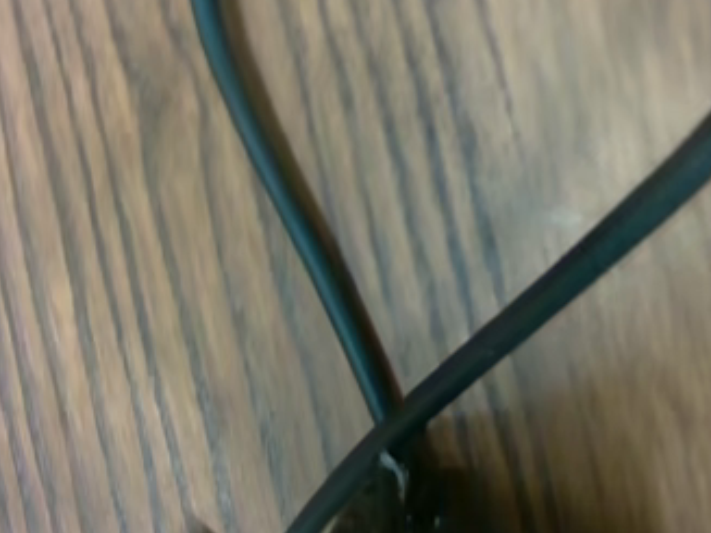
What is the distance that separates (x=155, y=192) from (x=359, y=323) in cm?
4.3

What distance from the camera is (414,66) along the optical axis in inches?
3.77

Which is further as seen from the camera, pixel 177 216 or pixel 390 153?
pixel 177 216

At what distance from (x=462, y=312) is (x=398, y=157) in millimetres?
23

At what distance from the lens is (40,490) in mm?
143

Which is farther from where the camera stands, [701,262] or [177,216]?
[177,216]

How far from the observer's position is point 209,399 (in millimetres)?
120

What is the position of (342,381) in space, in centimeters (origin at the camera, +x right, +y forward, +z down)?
(-0.2, 10.7, 1.7)

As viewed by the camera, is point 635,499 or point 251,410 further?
point 251,410

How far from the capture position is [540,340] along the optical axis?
0.091 m

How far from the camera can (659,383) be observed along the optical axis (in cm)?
8.4

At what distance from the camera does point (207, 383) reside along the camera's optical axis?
0.120 m

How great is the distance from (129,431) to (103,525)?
2.0 centimetres

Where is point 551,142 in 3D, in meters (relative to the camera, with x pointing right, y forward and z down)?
(0.025, 0.088, -0.016)

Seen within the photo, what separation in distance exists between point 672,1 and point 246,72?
0.062m

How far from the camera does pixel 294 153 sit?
107mm

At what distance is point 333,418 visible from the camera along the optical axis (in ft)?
0.355

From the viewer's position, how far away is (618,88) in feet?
0.271

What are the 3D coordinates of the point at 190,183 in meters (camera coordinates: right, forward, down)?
(-0.026, 0.117, -0.013)

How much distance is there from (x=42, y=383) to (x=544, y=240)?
0.100 metres
